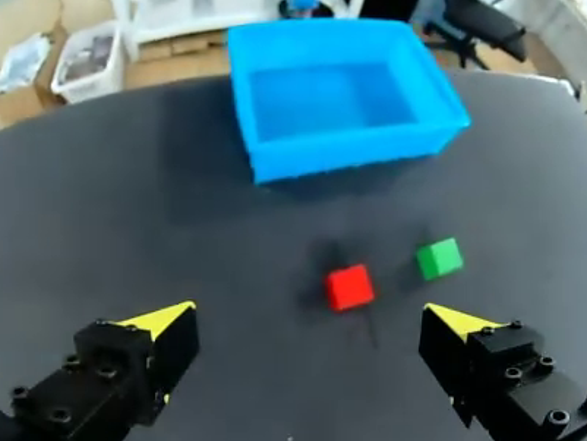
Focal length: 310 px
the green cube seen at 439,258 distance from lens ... 26.7 centimeters
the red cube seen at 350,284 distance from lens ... 24.5 centimeters
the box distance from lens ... 28.8 centimeters
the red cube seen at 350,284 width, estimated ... 3.8 centimeters
